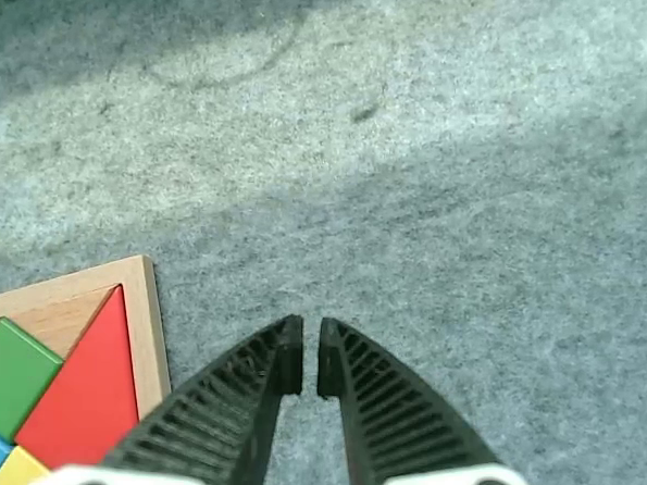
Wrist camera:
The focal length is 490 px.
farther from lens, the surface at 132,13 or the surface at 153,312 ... the surface at 132,13
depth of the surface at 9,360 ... 193 mm
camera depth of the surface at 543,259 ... 182 mm
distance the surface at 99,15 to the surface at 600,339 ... 265 mm
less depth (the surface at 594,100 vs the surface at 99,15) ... the surface at 594,100
